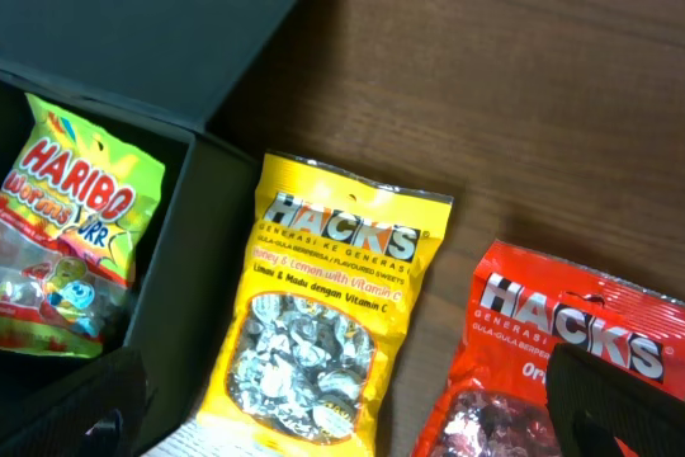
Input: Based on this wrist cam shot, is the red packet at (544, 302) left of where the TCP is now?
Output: no
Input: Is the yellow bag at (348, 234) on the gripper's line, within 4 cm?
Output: yes
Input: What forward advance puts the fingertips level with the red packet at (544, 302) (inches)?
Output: 4.1 in or so.
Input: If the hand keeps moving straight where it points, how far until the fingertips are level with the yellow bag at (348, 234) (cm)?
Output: 13.6 cm from the fingertips.
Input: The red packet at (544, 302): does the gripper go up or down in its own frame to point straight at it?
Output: In the gripper's own frame, the vertical direction toward the red packet at (544, 302) is down.
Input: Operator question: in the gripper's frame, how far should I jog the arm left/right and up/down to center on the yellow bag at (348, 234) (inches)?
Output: Shift 0.1 in to the right and 1.1 in down.
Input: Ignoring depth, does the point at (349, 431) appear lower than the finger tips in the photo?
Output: Yes.
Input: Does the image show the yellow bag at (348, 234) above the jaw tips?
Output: Yes.
